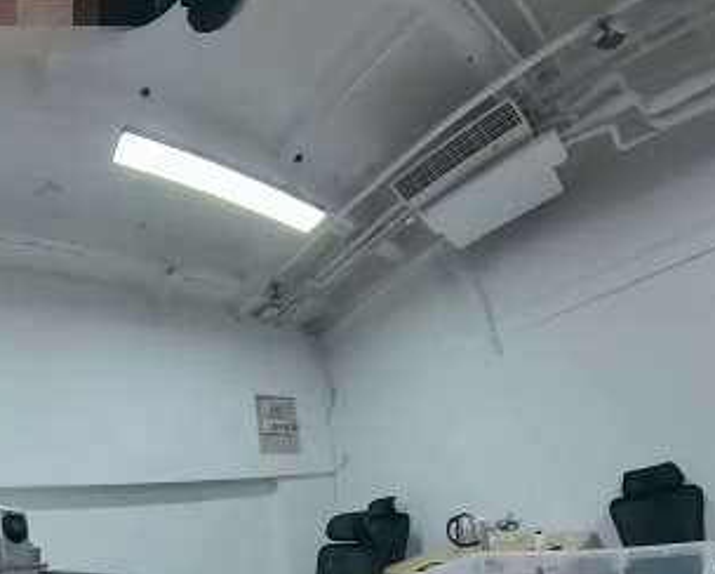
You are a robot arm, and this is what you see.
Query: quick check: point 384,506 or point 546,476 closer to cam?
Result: Point 546,476 is closer.
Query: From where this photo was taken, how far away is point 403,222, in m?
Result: I'd estimate 2.86 meters.
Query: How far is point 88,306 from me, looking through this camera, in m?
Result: Approximately 2.33 meters.
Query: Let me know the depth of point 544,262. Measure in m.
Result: Roughly 2.54 meters from the viewpoint.
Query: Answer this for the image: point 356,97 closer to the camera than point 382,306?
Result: Yes
